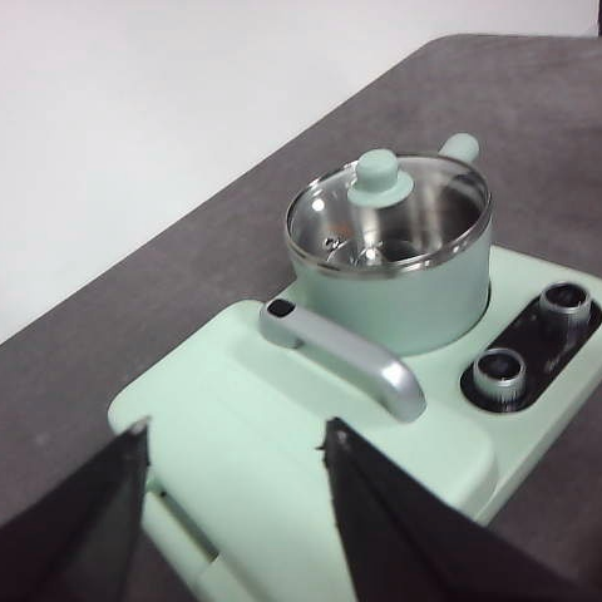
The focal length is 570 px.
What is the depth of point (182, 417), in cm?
42.5
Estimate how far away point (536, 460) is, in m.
0.370
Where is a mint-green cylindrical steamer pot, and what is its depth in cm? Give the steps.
Position in the image: (390, 232)
Endpoints: (372, 150), (421, 351)
Apparent size = sqrt((421 - 372)^2 + (351 - 150)^2) = 207 px
Physical size: about 15.6 cm
Distance from the camera = focal length * physical size / apparent size = 570 * 15.6 / 207 = 43.0 cm
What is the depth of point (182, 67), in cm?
75.5
